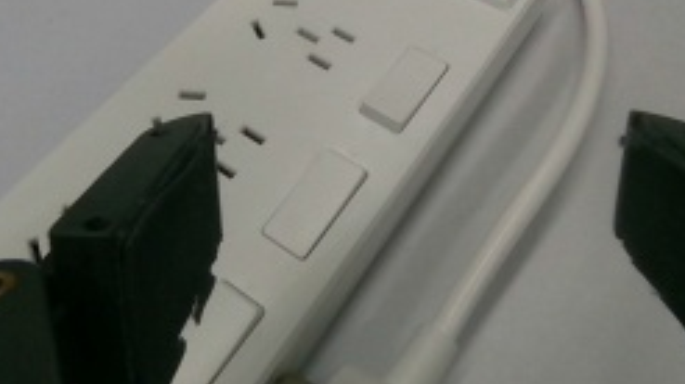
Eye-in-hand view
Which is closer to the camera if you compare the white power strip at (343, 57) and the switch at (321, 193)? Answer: The switch.
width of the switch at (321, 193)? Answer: 0.6 in.
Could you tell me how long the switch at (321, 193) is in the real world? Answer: 1.1 in.
